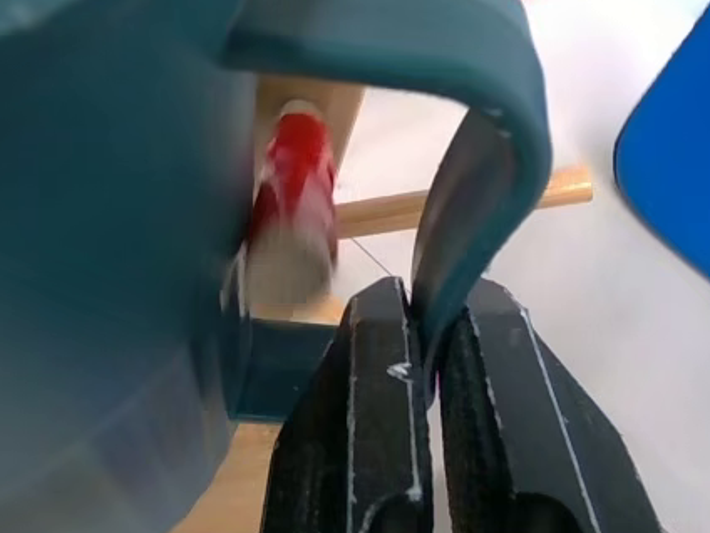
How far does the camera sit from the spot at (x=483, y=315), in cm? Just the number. 7.8
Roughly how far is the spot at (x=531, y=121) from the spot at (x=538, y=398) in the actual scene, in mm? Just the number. 28
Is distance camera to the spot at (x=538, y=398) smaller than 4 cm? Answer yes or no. no
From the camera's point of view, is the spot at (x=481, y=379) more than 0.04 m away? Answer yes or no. yes
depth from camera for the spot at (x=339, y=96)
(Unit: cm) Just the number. 11.8
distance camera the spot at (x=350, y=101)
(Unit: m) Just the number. 0.122
